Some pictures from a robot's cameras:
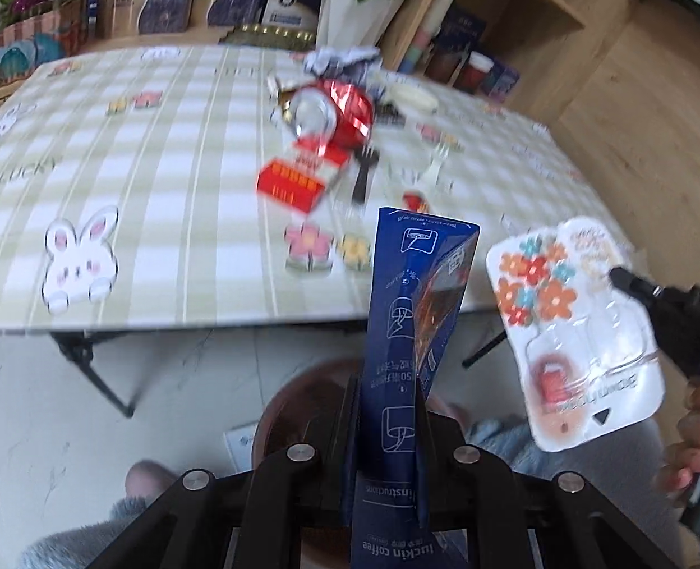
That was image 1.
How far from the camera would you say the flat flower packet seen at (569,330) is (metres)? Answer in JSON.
{"estimate_m": 0.210}
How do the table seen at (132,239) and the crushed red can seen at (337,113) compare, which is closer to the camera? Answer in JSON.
{"estimate": "table"}
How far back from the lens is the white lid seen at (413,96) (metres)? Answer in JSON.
{"estimate_m": 0.550}
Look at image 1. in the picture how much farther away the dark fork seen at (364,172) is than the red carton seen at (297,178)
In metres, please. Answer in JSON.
{"estimate_m": 0.072}
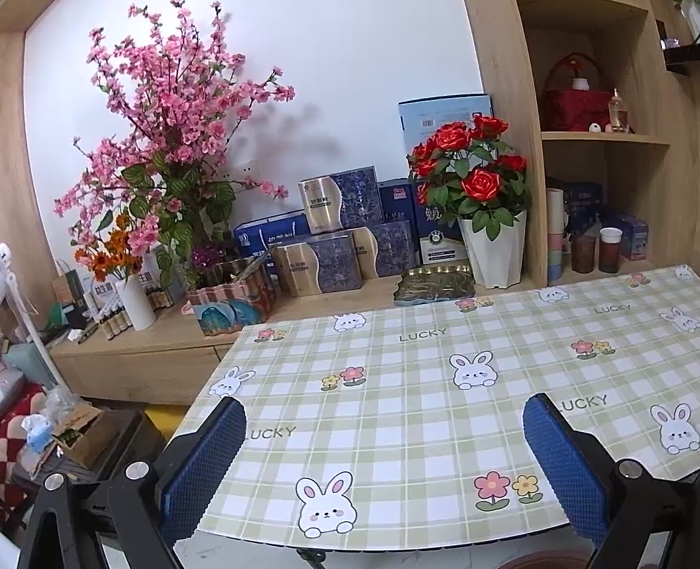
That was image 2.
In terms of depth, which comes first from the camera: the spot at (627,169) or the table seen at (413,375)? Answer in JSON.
{"estimate": "table seen at (413,375)"}
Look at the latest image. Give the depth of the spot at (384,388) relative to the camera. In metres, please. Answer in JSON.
{"estimate_m": 0.538}
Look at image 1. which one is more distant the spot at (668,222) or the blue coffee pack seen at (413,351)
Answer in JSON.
{"estimate": "spot at (668,222)"}
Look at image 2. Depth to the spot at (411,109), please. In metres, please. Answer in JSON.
{"estimate_m": 0.897}
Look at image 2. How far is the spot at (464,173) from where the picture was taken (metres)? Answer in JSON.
{"estimate_m": 0.654}
